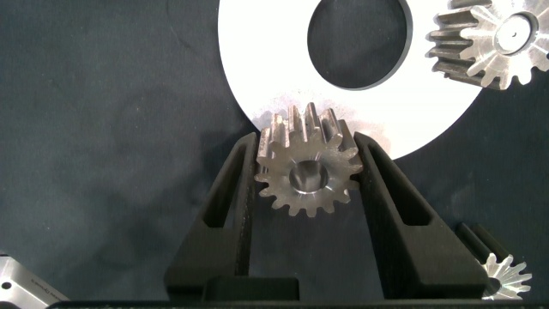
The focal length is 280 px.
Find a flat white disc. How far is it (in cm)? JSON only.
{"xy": [256, 69], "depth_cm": 14.4}
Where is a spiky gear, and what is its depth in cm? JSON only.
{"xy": [507, 275], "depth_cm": 15.6}
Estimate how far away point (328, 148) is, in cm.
10.0
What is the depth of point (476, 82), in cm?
11.7
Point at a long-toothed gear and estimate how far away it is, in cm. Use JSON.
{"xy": [493, 43], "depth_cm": 10.9}
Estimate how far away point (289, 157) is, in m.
0.102
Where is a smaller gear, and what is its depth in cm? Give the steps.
Position in the image: (305, 175)
Endpoints: (306, 210), (313, 104)
Size in the image = √((313 − 306)² + (210 − 104)²) = 106 px
Real size ≈ 4.5 cm
Distance from the camera = focal length × real size / size in the image = 280 × 4.5 / 106 = 11.9 cm
